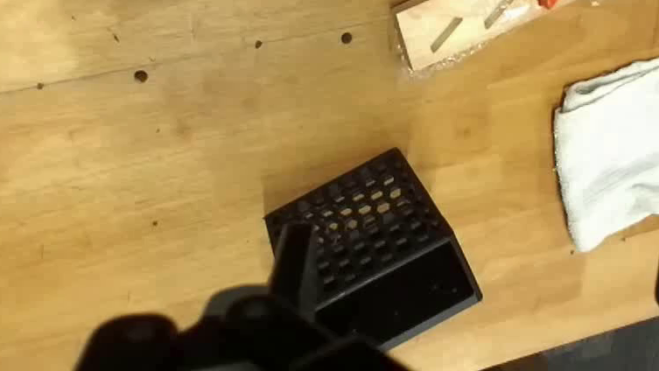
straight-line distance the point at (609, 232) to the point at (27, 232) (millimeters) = 567
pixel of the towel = (654, 145)
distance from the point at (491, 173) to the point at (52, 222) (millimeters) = 390
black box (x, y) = (366, 220)
